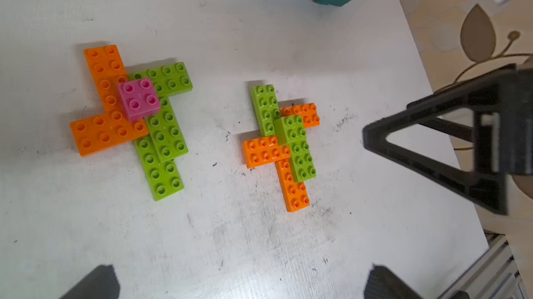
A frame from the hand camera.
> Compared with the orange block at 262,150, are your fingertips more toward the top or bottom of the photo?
bottom
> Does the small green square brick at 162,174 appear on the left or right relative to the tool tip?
left
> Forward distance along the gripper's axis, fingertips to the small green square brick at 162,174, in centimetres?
16.1 centimetres
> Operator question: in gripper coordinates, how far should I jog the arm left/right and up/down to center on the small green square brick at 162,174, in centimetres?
left 8.2 centimetres, down 7.1 centimetres
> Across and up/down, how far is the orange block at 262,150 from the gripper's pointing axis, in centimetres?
right 2.6 centimetres, down 7.4 centimetres
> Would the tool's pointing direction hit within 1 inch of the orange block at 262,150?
no
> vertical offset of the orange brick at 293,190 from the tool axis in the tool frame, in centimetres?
down 12.5 centimetres
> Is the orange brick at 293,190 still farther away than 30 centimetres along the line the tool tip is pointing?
no
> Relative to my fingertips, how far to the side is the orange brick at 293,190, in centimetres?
right 6.8 centimetres
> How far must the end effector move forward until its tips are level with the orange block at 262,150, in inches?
8.4 inches
